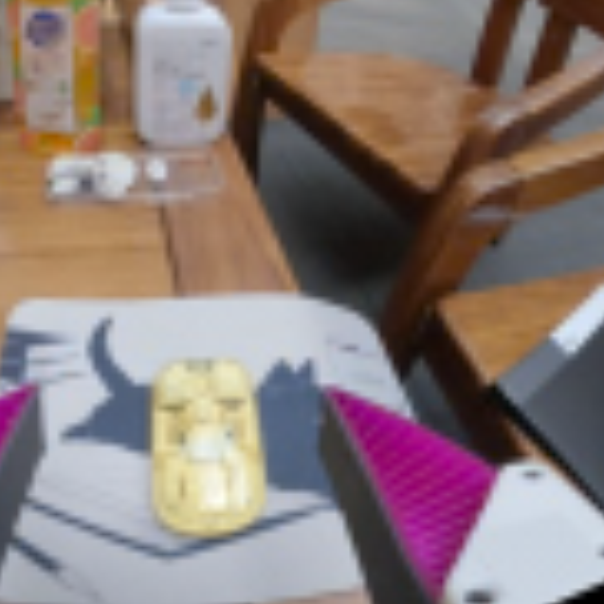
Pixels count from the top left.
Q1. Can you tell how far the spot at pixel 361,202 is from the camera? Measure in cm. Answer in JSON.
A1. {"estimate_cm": 152.1}

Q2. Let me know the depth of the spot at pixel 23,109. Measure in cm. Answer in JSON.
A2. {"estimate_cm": 45.2}

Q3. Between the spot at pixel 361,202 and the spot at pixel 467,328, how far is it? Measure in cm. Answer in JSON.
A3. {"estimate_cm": 91.8}

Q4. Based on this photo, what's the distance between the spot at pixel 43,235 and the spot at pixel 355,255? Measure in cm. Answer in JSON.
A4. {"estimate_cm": 100.2}

